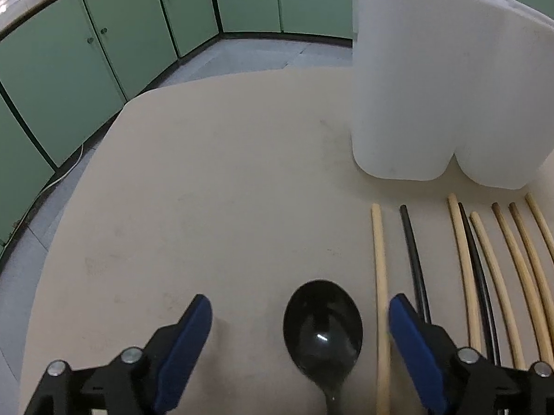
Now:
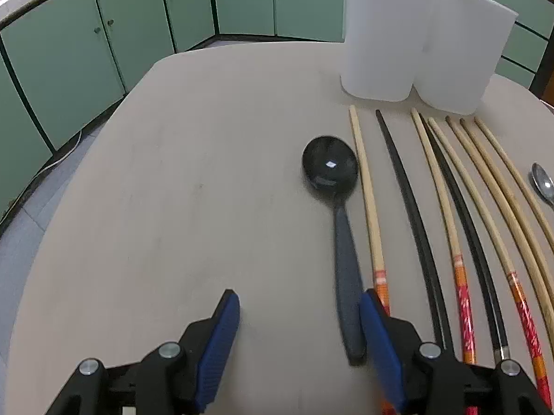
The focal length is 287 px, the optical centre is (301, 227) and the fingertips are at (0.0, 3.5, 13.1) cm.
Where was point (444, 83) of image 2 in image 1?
[496, 156]
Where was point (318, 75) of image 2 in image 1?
[321, 125]
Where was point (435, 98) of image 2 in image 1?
[480, 173]
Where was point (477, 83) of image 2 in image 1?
[538, 155]
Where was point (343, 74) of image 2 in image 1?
[356, 134]
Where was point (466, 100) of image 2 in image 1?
[521, 174]
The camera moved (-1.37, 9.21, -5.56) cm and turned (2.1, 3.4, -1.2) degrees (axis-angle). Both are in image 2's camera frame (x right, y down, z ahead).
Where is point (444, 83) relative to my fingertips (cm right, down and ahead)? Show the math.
Same point in image 1: (496, 156)
Lens distortion: too large to triangulate
Estimated depth: about 21.0 cm
Right of the camera: about 12.9 cm
Down from the camera: about -13.0 cm
From the fingertips = (right, down, depth) - fingertips = (12.9, -13.0, 21.0) - (0.0, 3.5, 13.1) = (12.9, -16.5, 7.9) cm
If I closed now, would that point be between the fingertips? no
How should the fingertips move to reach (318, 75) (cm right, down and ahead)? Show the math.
Same point in image 1: (321, 125)
Lens distortion: too large to triangulate
Estimated depth: about 26.1 cm
Right of the camera: about 1.7 cm
Down from the camera: about -15.5 cm
From the fingertips = (right, down, depth) - fingertips = (1.7, -15.5, 26.1) - (0.0, 3.5, 13.1) = (1.7, -19.0, 13.0) cm
If I closed now, would that point be between the fingertips? no
